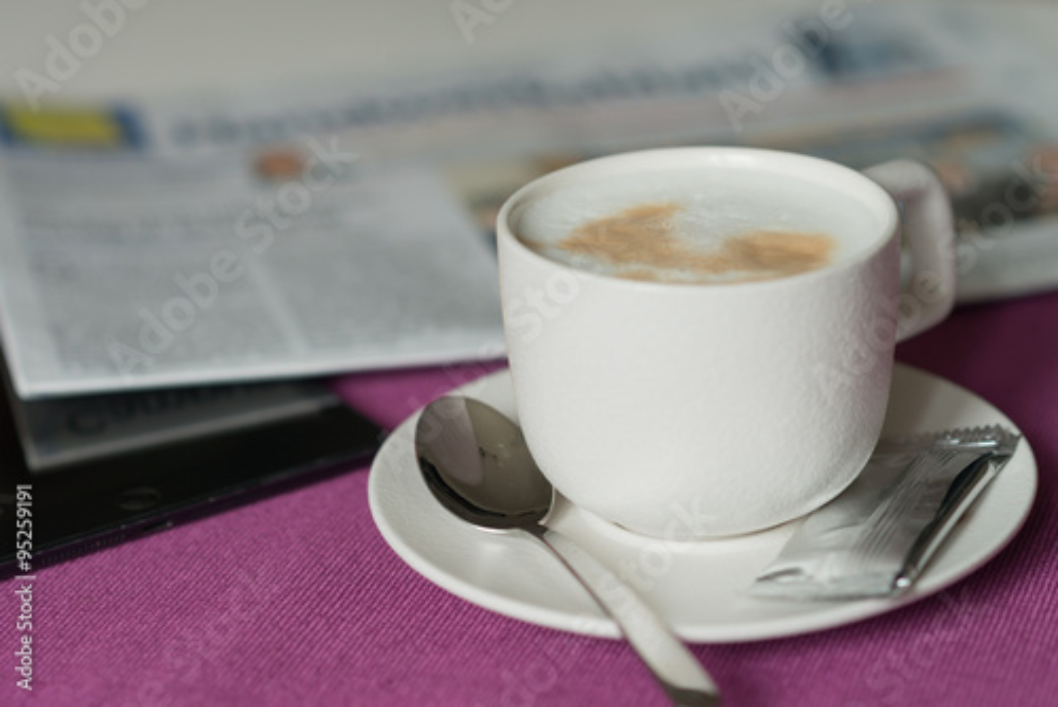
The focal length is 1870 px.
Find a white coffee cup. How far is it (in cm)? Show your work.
Position in the image: (718, 352)
Opposite edges: (523, 428), (951, 263)
Span in pixels = √((951 - 523)² + (428 - 263)²) = 459 px
True span ≈ 9.6 cm
Distance = focal length · true span / span in pixels = 1870 · 9.6 / 459 = 39.1 cm
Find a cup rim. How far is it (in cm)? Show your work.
Position in the image: (712, 159)
Opposite edges: (504, 206), (894, 206)
Span in pixels = 894 - 504 = 390 px
True span ≈ 8.8 cm
Distance = focal length · true span / span in pixels = 1870 · 8.8 / 390 = 42.2 cm
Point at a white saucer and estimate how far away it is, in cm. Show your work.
Position in the image: (680, 568)
Opposite edges: (400, 555), (1023, 517)
Span in pixels = √((1023 - 400)² + (555 - 517)²) = 624 px
True span ≈ 13.4 cm
Distance = focal length · true span / span in pixels = 1870 · 13.4 / 624 = 40.2 cm
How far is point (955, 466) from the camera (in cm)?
41.7
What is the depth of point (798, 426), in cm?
39.0
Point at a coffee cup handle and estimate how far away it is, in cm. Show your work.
Position in the image: (921, 244)
Opposite edges: (913, 161), (929, 327)
Span in pixels = √((929 - 913)² + (327 - 161)²) = 167 px
True span ≈ 4.1 cm
Distance = focal length · true span / span in pixels = 1870 · 4.1 / 167 = 45.9 cm
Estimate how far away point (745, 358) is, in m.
0.38
